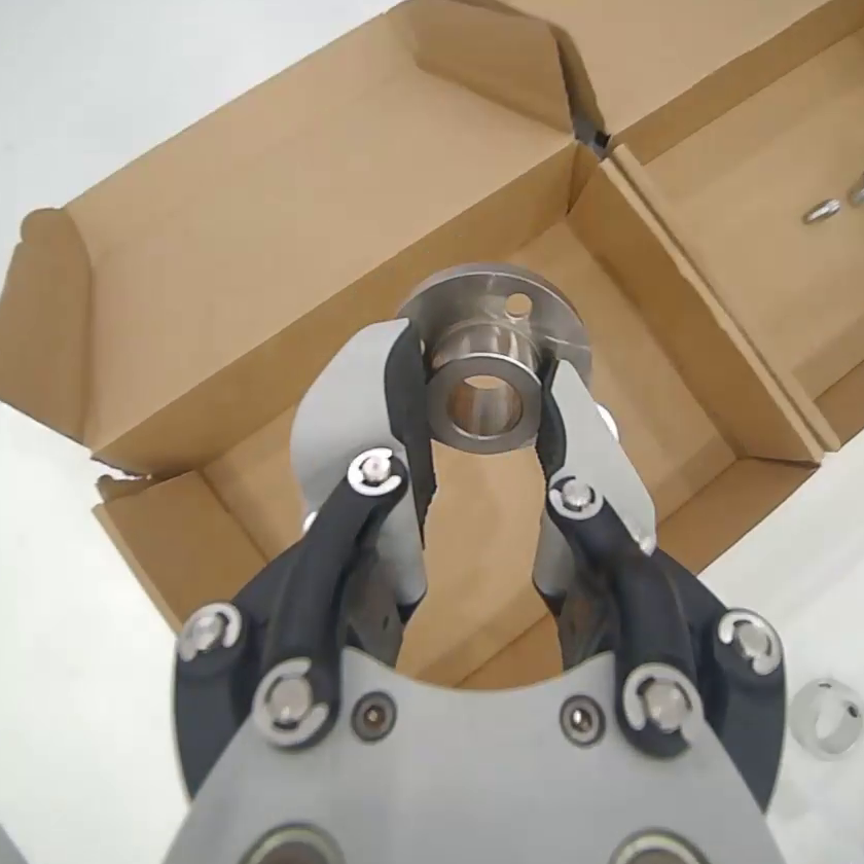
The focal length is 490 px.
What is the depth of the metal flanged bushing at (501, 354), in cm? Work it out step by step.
Real size ≈ 4.8 cm
Edge pixels: (477, 265), (525, 443)
Size in pixels = sqrt((525 - 477)^2 + (443 - 265)^2) = 184 px
Distance from the camera = focal length * real size / size in pixels = 490 * 4.8 / 184 = 12.8 cm
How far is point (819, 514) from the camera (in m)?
0.327
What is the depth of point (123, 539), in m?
0.232
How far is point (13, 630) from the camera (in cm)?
28.9
